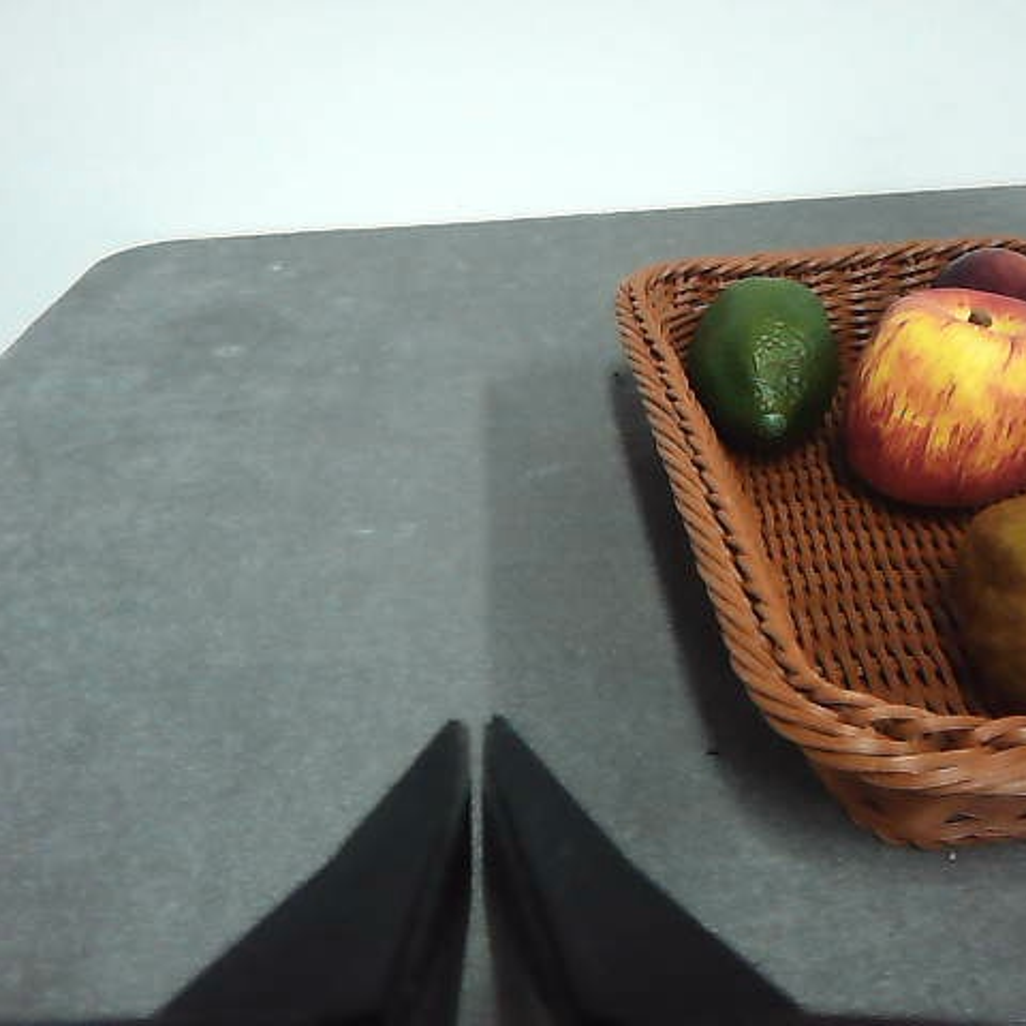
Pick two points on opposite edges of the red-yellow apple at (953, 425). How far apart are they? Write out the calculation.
True span ≈ 7.5 cm
Edge pixels: (930, 504), (993, 293)
Apparent span = √((993 - 930)² + (504 - 293)²) = 220 px
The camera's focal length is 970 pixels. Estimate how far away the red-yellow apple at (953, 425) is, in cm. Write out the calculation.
Distance = focal length · true span / apparent span = 970 · 7.5 / 220 = 33.1 cm
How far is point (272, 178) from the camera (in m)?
0.677
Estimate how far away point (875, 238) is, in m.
0.621
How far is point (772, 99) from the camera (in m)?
0.660
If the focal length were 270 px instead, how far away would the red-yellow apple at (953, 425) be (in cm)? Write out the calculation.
Distance = focal length · true span / apparent span = 270 · 7.5 / 220 = 9.2 cm
